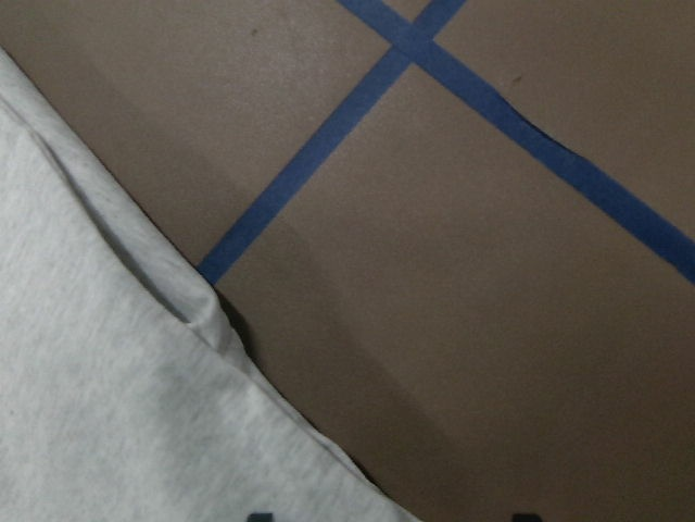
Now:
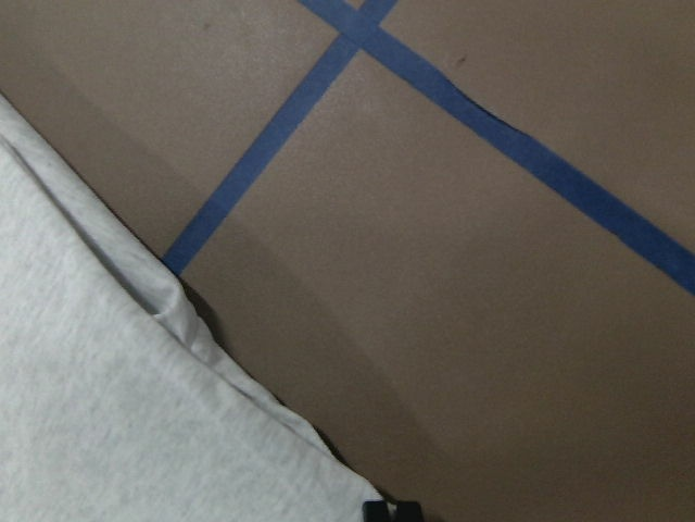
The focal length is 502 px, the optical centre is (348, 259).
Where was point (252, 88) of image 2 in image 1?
[299, 97]
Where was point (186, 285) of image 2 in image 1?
[221, 296]
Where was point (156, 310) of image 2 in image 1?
[189, 319]
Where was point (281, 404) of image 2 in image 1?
[316, 422]
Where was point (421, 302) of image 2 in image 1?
[467, 325]
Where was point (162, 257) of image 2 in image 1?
[197, 265]
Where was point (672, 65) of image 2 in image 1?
out of view
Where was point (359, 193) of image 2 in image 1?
[406, 209]
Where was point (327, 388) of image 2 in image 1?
[364, 409]
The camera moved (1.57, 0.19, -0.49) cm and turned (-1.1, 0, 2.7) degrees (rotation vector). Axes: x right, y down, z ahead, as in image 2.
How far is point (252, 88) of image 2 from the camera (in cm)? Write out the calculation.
Match in image 1: (299, 97)
Lens distortion: small
With the camera's turn undone = (299, 97) rotated by (1.1, 0, -2.7) degrees = (291, 89)
Shift in x = 291 - 252 = 39 px
Pixels from centre = 291 - 348 = -57 px
Depth = (focal length × move right - pixels from centre × move ahead) / shift = (502 × 1.57 - (-57) × (-0.49)) / 39 = (788.14 - 27.93) / 39 = 760.21 / 39 = 19.5 cm
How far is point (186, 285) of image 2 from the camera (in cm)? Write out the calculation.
Match in image 1: (221, 296)
Lens distortion: small
With the camera's turn undone = (221, 296) rotated by (1.1, 0, -2.7) degrees = (223, 292)
Shift in x = 223 - 186 = 37 px
Pixels from centre = 223 - 348 = -125 px
Depth = (focal length × move right - pixels from centre × move ahead) / shift = (502 × 1.57 - (-125) × (-0.49)) / 37 = (788.14 - 61.25) / 37 = 726.89 / 37 = 19.6 cm
